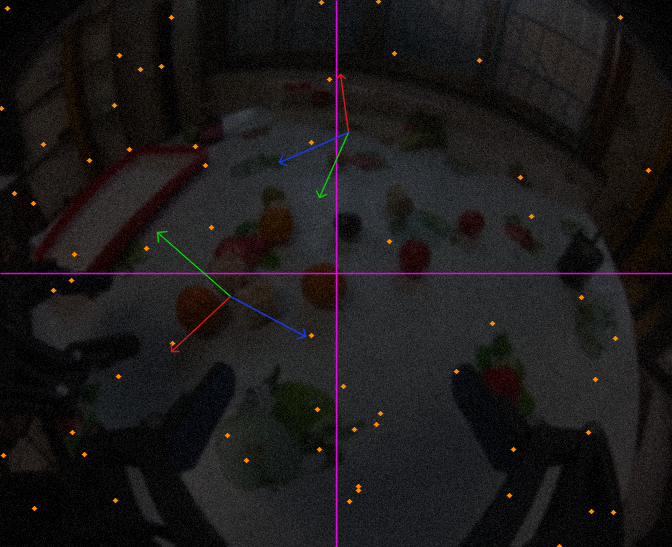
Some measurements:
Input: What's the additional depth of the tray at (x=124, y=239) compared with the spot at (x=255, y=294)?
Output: 1.9 inches
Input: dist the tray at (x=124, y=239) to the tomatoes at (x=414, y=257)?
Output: 12.7 inches
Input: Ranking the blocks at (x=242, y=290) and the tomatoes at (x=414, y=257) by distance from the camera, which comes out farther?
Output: the tomatoes
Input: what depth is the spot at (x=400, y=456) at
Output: 5.4 inches
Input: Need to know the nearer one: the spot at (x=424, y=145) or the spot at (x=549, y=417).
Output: the spot at (x=549, y=417)
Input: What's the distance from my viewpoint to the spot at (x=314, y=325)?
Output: 7.8 inches
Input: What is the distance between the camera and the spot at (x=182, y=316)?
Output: 6.5 inches
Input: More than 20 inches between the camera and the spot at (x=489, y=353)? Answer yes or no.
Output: no
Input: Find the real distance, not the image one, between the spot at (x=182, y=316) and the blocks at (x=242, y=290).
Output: 2.0 inches
